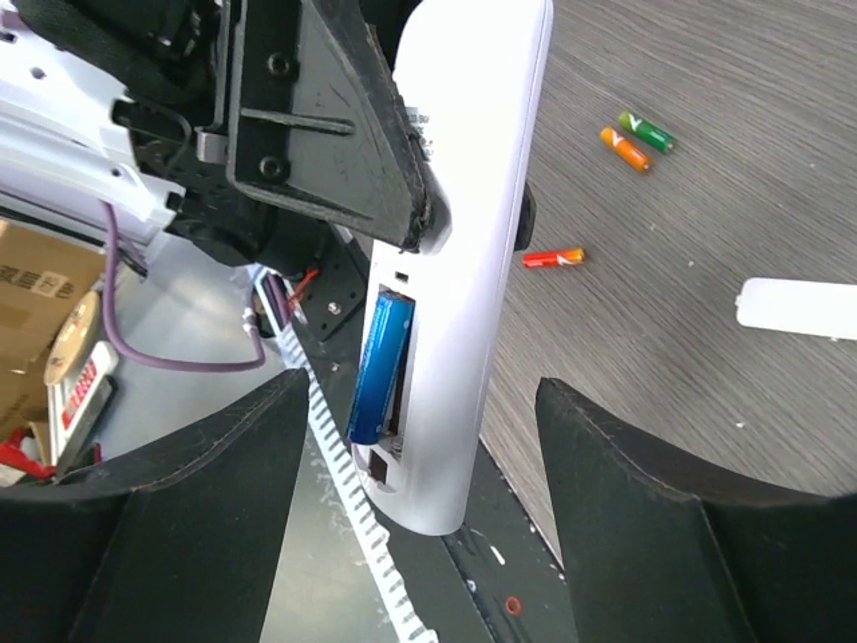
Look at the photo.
Operator: Where in the image do you see the remote, and how far from the camera (in centimeters)?
Robot: (x=476, y=228), 12 cm
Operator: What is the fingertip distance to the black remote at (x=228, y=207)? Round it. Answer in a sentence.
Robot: I can't spot any black remote.
